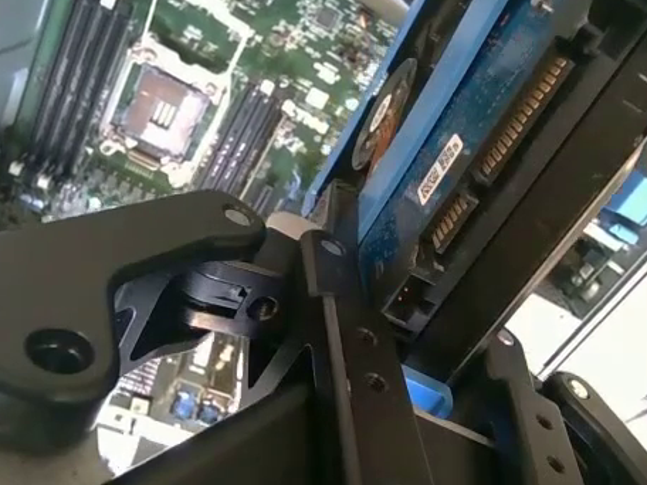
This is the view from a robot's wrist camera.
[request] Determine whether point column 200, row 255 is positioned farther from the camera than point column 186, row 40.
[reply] no
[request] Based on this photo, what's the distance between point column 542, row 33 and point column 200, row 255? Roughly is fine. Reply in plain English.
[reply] A string stretched from point column 542, row 33 to point column 200, row 255 would measure 7 centimetres.
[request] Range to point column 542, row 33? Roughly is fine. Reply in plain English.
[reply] From the viewpoint of this photo, point column 542, row 33 is 9 centimetres away.
